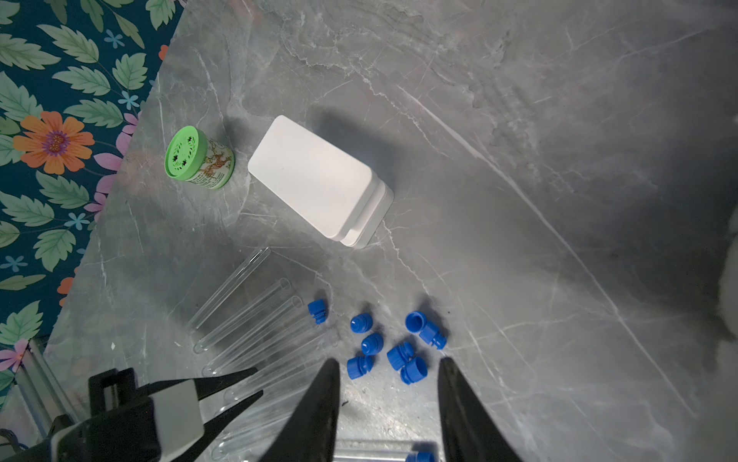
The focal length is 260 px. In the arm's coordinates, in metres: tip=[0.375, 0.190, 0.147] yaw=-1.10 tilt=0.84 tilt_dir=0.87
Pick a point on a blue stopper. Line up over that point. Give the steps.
Blue stopper: at (373, 343)
Spot straight below the gripper: (444, 340)
Gap right in the picture ≈ -0.059 m
Gap up in the picture ≈ -0.006 m
Picture right, in the arm's axes = (cos(yaw), sin(yaw)) = (cos(-1.10), sin(-1.10)) = (0.454, -0.891)
Picture up, in the arm's axes = (-sin(yaw), cos(yaw)) = (0.891, 0.454)
Move = gap right · picture right + gap up · picture up = -0.059 · (0.454, -0.891) + (-0.006) · (0.891, 0.454) = (-0.032, 0.050) m
Goal = tip + move = (0.375, 0.190) + (-0.032, 0.050) = (0.343, 0.240) m
Length of the move = √((-0.032)² + 0.050²) = 0.059 m
Already lined up (within 0.02 m)? 0.059 ≥ 0.02, so no
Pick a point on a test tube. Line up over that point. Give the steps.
Test tube: at (252, 262)
Spot straight below the gripper: (444, 340)
Gap right in the picture ≈ -0.228 m
Gap up in the picture ≈ 0.071 m
Picture right, in the arm's axes = (cos(yaw), sin(yaw)) = (cos(-1.10), sin(-1.10)) = (0.454, -0.891)
Picture up, in the arm's axes = (-sin(yaw), cos(yaw)) = (0.891, 0.454)
Move = gap right · picture right + gap up · picture up = -0.228 · (0.454, -0.891) + 0.071 · (0.891, 0.454) = (-0.040, 0.235) m
Goal = tip + move = (0.375, 0.190) + (-0.040, 0.235) = (0.335, 0.425) m
Length of the move = √((-0.040)² + 0.235²) = 0.238 m
Already lined up (within 0.02 m)? 0.238 ≥ 0.02, so no
